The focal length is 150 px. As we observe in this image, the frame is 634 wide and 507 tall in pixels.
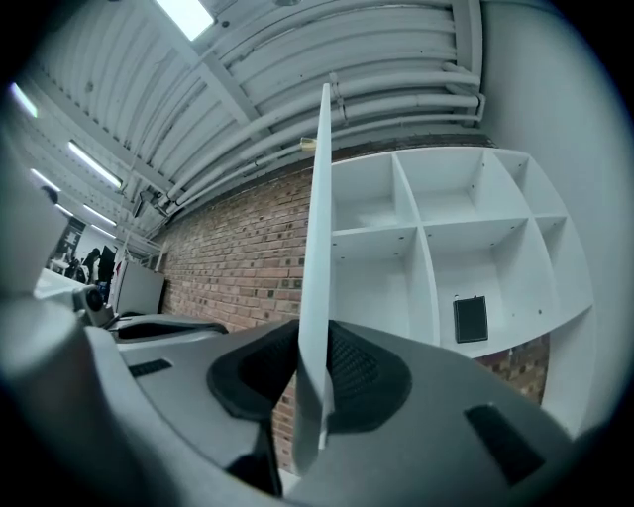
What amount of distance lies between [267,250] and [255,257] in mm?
107

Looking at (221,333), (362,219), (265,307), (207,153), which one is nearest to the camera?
(221,333)

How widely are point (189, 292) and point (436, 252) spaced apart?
5.678 feet

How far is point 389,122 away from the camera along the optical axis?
77.5 cm

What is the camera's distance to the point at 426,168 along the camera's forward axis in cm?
47.4

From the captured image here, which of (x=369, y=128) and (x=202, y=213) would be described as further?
(x=202, y=213)

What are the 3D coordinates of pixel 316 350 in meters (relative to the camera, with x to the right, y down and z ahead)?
(0.000, 0.065, 0.086)

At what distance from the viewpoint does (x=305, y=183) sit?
1.016 metres

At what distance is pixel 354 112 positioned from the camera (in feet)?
2.426

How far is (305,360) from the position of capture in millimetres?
84

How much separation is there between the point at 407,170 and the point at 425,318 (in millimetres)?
532

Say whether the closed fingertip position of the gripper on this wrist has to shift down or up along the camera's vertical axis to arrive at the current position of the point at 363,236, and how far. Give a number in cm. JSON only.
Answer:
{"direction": "up", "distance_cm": 9.0}

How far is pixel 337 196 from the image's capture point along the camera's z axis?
26.95 inches

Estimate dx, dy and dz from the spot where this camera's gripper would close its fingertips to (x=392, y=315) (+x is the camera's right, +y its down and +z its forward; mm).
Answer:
(273, 177, 360)

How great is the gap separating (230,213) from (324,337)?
4.854 feet

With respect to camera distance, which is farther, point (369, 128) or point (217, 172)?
point (217, 172)

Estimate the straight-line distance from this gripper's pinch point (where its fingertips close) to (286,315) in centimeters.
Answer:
65.7

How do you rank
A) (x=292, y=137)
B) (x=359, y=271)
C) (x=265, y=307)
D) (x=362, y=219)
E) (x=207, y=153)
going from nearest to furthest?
1. (x=359, y=271)
2. (x=362, y=219)
3. (x=265, y=307)
4. (x=292, y=137)
5. (x=207, y=153)

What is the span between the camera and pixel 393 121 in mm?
762

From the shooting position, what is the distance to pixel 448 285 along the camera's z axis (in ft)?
1.410

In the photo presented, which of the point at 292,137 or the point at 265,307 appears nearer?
the point at 265,307

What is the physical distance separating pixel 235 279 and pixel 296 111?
1.185m

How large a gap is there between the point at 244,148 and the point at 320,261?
1788 mm

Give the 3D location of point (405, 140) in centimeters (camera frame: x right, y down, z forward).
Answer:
(64.7, -79.8, 84.9)

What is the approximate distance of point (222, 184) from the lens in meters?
1.521

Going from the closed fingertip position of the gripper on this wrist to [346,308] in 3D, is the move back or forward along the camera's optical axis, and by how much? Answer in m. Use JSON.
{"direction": "forward", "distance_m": 0.429}

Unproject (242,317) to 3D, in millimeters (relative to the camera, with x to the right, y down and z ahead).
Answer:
(-435, 396, 777)
